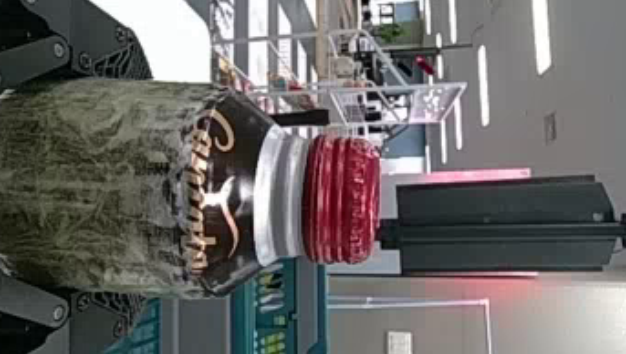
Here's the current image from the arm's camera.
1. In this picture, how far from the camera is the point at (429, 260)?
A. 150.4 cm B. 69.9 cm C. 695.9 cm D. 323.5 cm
A. 150.4 cm
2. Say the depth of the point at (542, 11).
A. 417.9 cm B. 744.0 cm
A. 417.9 cm
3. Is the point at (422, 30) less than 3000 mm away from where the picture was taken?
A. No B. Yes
A. No
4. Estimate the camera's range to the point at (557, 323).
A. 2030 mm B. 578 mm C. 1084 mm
A. 2030 mm
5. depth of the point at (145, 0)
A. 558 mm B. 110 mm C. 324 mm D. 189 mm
A. 558 mm
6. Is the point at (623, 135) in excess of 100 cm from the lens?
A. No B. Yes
B. Yes
